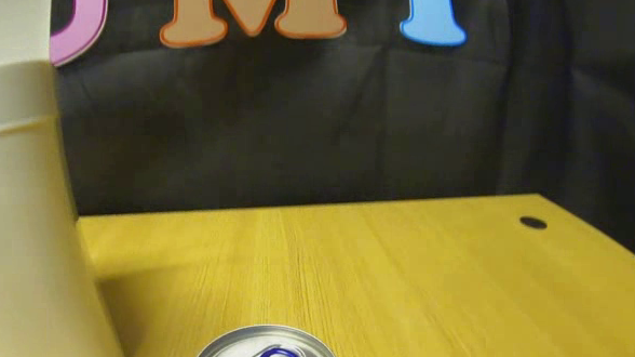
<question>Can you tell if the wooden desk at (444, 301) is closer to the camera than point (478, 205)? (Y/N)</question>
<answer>Y</answer>
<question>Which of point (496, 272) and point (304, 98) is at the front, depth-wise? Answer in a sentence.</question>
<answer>Of point (496, 272) and point (304, 98), the one in front from the camera's view is point (496, 272).</answer>
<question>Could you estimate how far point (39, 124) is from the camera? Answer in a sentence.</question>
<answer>Point (39, 124) appears at a camera distance of 15.4cm.</answer>
